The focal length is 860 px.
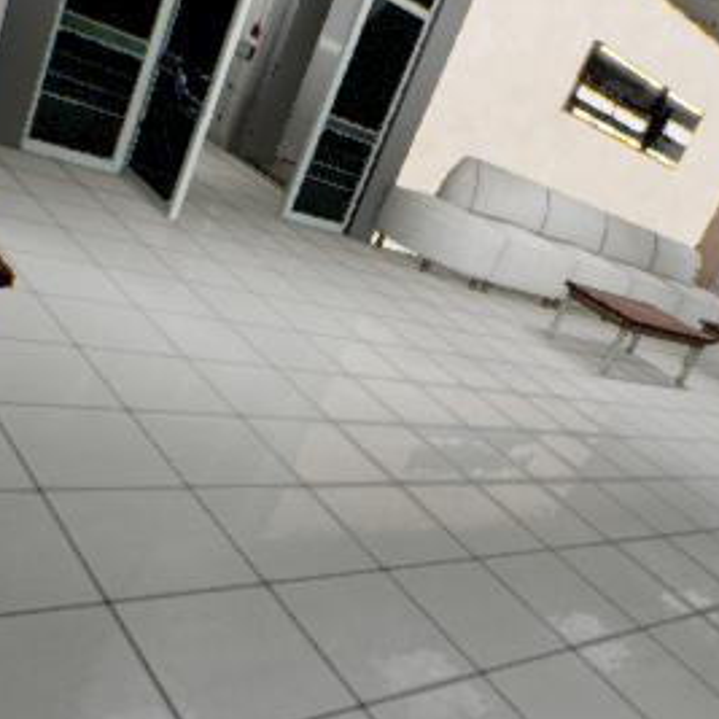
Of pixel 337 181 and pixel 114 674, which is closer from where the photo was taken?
pixel 114 674

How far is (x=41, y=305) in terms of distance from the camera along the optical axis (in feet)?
12.4

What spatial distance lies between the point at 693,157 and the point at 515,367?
20.2ft

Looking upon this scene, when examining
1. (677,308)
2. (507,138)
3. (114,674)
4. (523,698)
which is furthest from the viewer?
(677,308)

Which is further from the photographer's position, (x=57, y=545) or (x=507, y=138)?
(x=507, y=138)

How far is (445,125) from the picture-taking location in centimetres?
818

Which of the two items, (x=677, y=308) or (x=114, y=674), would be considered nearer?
(x=114, y=674)

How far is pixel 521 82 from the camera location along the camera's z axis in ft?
27.8

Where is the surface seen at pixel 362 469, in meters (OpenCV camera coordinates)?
(0.02, 0.47, 3.55)

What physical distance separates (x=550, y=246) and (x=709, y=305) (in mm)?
3549

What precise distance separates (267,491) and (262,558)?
43 cm

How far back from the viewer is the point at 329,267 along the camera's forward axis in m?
6.69

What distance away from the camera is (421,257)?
8.82m

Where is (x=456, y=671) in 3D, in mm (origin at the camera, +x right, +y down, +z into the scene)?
(295, 935, 2510)

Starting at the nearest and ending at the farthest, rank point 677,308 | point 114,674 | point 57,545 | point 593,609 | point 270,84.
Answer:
point 114,674 → point 57,545 → point 593,609 → point 270,84 → point 677,308

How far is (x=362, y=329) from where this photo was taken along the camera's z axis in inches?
215

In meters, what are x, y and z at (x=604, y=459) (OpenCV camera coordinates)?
(1.48, 0.61, 5.05)

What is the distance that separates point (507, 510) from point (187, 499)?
1566mm

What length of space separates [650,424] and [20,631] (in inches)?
207

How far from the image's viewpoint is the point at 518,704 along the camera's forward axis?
8.14 feet

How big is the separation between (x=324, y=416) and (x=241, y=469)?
84 centimetres

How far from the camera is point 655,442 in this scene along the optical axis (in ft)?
19.3

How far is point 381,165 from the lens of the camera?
26.0 ft
